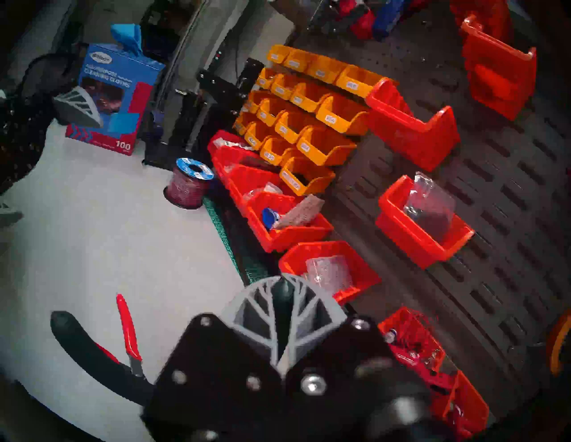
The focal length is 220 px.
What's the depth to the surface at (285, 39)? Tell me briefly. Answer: That's 66.7 cm.
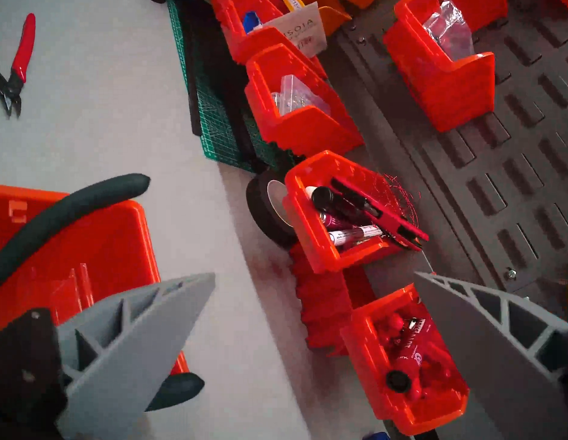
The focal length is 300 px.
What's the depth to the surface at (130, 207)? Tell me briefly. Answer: That's 16.5 cm.
